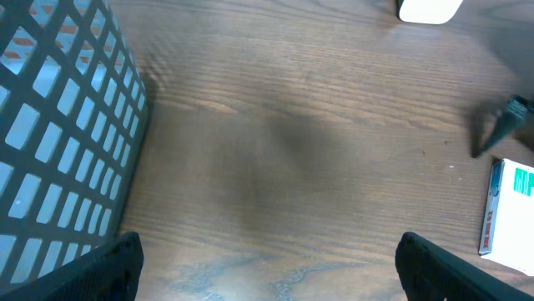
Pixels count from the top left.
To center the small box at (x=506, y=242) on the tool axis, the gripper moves 268 mm right and 152 mm down.
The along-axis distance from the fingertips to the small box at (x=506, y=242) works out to 155 mm.
